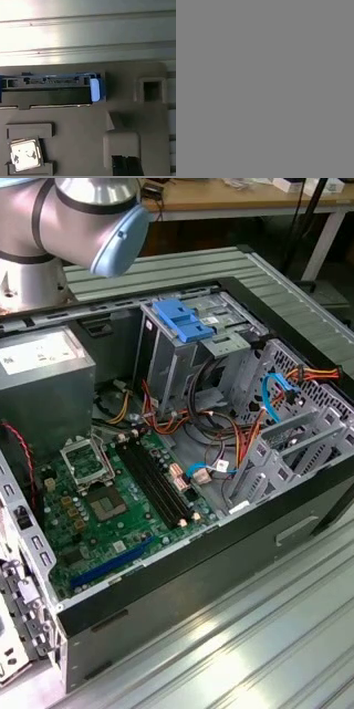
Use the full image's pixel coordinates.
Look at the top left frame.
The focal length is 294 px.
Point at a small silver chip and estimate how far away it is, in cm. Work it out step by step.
Position in the image: (26, 154)
Edges: (10, 157), (42, 151)
Span in the image = sqrt((42 - 10)^2 + (157 - 151)^2) = 33 px
Actual span ≈ 3.7 cm
Depth = focal length * actual span / span in the image = 294 * 3.7 / 33 = 33.0 cm
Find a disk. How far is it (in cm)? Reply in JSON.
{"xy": [44, 92], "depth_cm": 21.6}
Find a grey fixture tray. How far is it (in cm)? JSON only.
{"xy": [86, 129], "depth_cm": 36.1}
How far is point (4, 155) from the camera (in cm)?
35.4
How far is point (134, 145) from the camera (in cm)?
22.4
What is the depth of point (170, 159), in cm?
36.9
